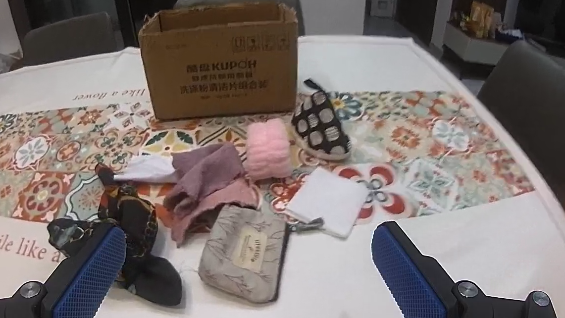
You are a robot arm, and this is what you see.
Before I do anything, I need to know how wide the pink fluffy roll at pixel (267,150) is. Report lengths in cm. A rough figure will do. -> roughly 5 centimetres
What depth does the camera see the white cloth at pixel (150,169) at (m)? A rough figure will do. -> roughly 0.39 metres
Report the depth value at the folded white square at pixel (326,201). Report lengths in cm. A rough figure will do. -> roughly 34 centimetres
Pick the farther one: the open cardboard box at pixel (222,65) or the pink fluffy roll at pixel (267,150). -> the open cardboard box
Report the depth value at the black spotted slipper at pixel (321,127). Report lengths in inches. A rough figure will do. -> roughly 16 inches
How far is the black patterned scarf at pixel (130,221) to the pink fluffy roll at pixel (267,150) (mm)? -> roughly 174 millimetres
